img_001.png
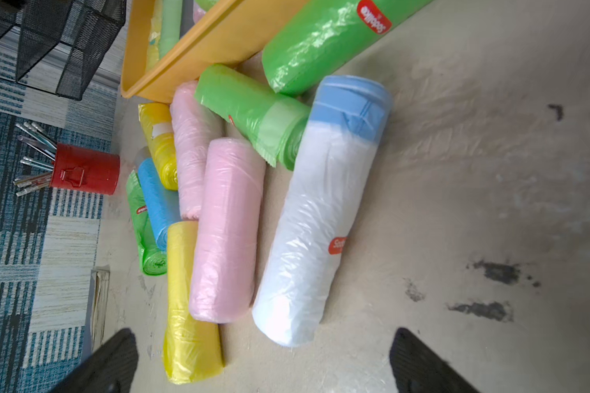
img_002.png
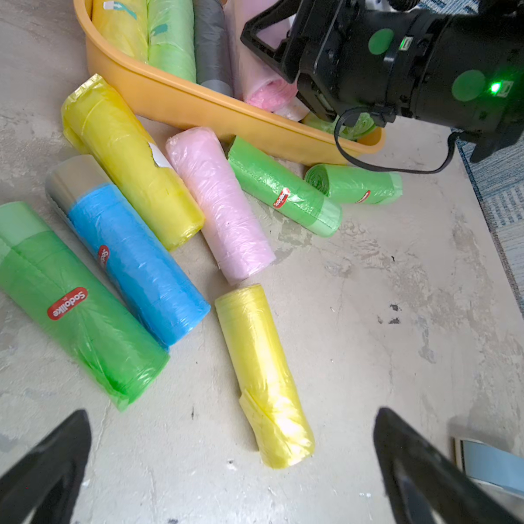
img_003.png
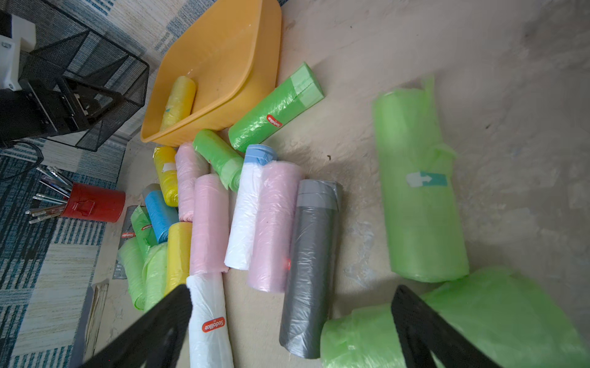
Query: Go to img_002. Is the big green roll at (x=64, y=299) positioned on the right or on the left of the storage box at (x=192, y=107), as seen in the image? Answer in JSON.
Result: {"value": "left"}
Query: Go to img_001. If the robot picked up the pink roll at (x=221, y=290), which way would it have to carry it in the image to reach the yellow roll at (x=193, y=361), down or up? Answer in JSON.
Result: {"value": "down"}
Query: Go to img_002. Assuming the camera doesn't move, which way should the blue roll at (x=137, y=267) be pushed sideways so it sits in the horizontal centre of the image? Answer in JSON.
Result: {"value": "right"}
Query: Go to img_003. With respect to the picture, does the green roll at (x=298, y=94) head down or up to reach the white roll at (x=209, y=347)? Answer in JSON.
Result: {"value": "down"}
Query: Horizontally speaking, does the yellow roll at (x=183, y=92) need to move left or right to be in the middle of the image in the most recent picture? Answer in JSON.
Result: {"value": "right"}
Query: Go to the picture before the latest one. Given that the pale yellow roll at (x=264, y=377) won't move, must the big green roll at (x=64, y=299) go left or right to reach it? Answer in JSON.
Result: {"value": "right"}
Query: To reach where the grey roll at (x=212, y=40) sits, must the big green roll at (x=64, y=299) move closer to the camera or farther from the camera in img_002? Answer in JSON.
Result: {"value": "farther"}
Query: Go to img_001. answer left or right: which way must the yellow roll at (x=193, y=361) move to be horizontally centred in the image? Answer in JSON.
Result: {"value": "right"}
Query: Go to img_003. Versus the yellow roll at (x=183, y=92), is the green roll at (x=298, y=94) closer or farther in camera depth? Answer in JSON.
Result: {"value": "closer"}
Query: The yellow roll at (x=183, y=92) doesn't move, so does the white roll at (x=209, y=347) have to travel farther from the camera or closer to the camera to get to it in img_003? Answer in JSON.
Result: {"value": "farther"}
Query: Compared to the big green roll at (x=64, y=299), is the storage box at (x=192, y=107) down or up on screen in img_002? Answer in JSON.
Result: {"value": "up"}
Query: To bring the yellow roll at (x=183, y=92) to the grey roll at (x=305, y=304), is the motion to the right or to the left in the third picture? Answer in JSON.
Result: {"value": "right"}
